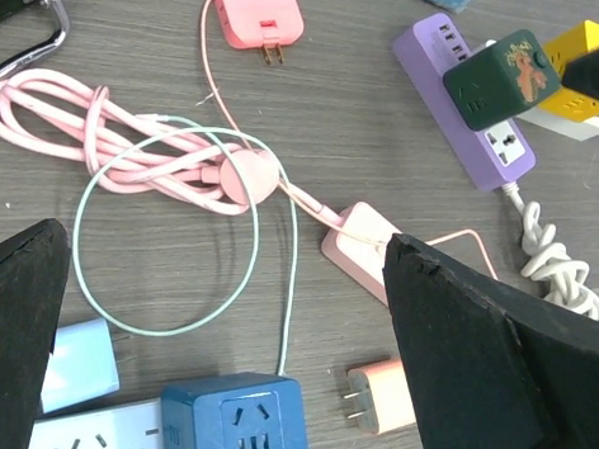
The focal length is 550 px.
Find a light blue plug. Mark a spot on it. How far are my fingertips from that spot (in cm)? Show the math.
Where the fingertips would meet: pixel (226, 243), depth ~ 14.9 cm
Light blue plug: pixel (81, 358), depth ~ 30.1 cm
Forward = object depth - fingertip depth = 30.1 - 14.9 = 15.2 cm
Right of the fingertips ~ -8.3 cm
Down from the fingertips ~ 8.3 cm
Straight-line distance = sqrt(forward**2 + right**2 + down**2) = sqrt(15.2**2 + (-8.3)**2 + 8.3**2) = 19.2 cm
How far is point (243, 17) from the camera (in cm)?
42.4
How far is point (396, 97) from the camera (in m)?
0.480
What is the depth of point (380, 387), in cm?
36.4
